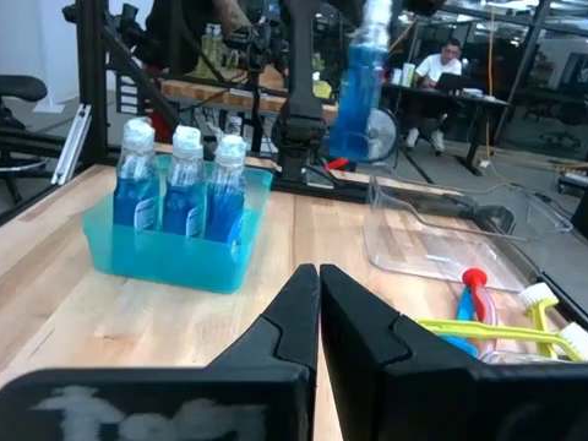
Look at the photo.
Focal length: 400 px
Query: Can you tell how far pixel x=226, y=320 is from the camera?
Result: 0.410 meters.
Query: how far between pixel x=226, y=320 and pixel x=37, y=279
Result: 0.203 meters.
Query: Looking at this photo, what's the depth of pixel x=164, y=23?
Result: 1.639 meters.
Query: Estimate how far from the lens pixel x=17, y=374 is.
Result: 0.309 meters.
